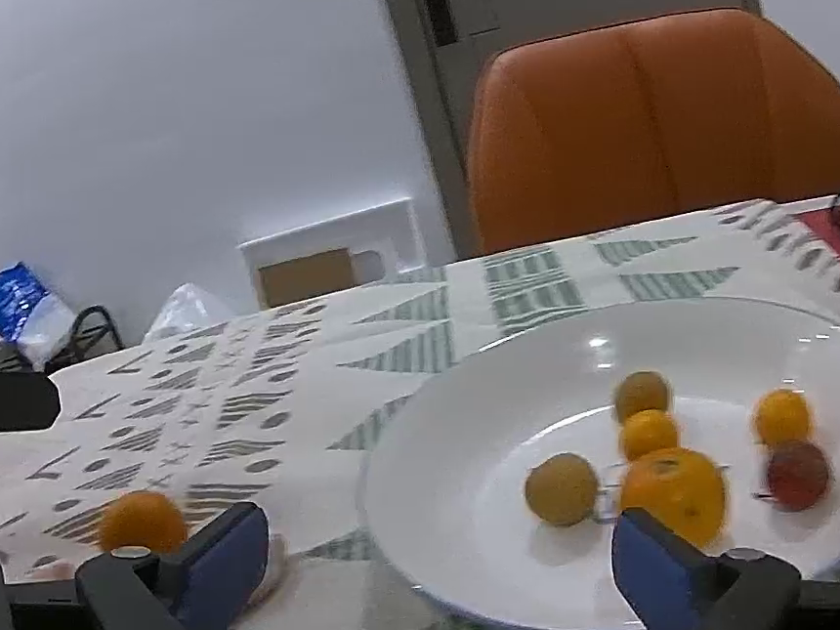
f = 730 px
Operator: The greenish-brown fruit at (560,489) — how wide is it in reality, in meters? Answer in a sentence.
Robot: In reality, the greenish-brown fruit at (560,489) is 0.028 m wide.
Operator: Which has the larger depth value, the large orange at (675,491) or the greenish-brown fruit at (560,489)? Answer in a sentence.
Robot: Of the large orange at (675,491) and the greenish-brown fruit at (560,489), the more remote from the camera is the greenish-brown fruit.
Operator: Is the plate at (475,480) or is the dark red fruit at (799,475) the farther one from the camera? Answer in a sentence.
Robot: Between the plate at (475,480) and the dark red fruit at (799,475), the more distant from the lens is the plate.
